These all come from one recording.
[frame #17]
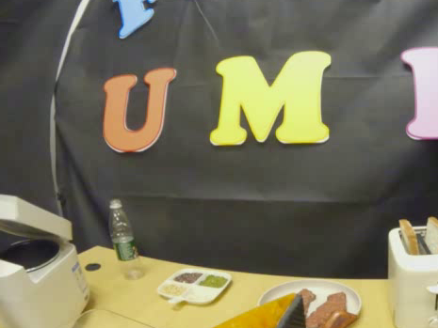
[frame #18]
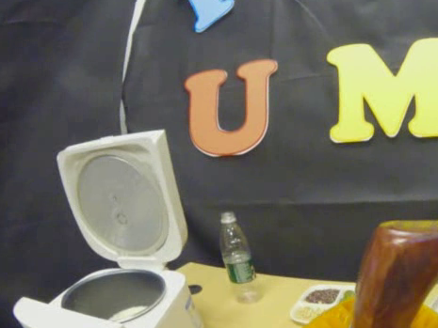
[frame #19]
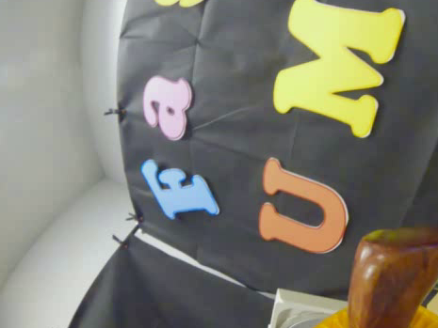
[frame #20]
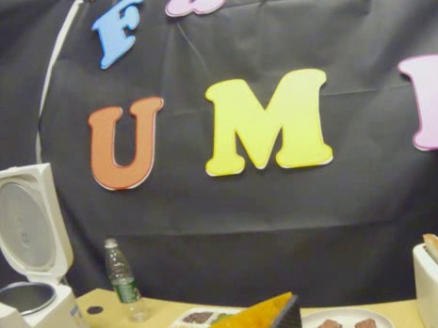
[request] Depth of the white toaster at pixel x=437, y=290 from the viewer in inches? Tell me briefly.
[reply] I'd say 11.8 in.
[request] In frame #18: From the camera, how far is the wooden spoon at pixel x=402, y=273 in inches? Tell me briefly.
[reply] The camera is 2.7 in from the wooden spoon at pixel x=402, y=273.
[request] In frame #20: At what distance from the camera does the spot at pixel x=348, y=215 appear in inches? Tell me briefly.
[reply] 27.6 in or so.
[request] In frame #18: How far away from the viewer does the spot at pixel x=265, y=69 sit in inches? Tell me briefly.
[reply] Estimated at 33.4 in.
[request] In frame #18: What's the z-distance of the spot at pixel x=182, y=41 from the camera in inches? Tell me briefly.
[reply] Somewhere near 38.2 in.
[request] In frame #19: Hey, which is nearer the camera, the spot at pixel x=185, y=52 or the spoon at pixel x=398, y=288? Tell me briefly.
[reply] the spoon at pixel x=398, y=288
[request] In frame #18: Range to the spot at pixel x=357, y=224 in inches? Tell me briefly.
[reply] Looks like 28.7 in.
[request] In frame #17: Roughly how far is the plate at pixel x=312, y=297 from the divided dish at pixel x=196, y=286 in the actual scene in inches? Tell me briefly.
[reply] Straight line: 11.3 in.
